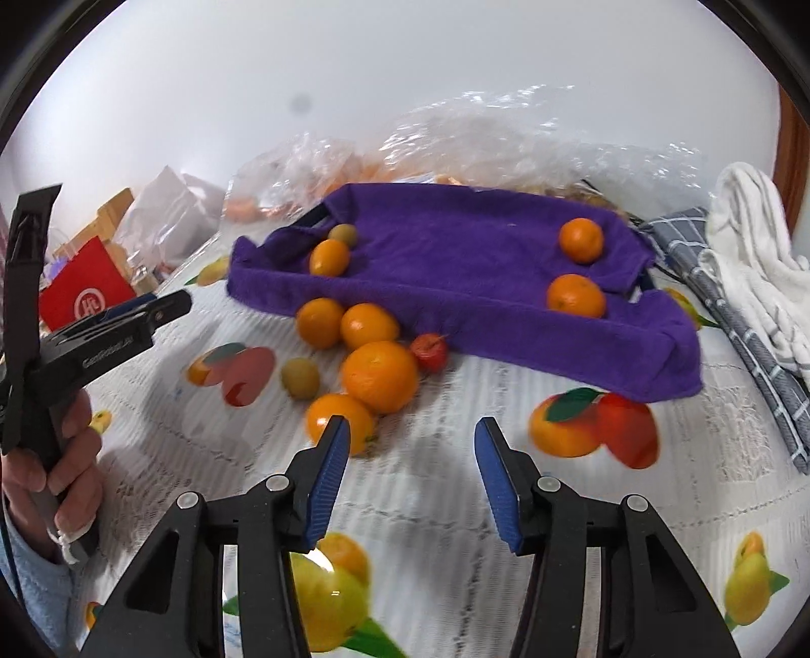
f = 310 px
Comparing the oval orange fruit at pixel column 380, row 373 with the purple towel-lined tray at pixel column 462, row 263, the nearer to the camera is the oval orange fruit.
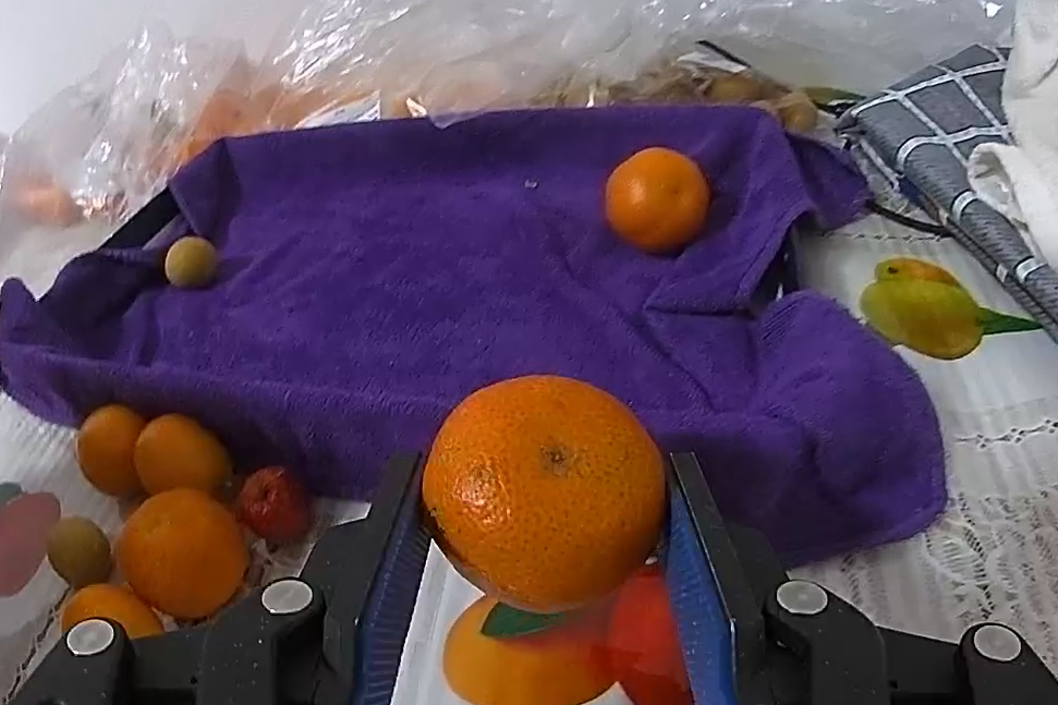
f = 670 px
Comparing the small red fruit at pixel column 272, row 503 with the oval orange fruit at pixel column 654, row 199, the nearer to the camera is the small red fruit.
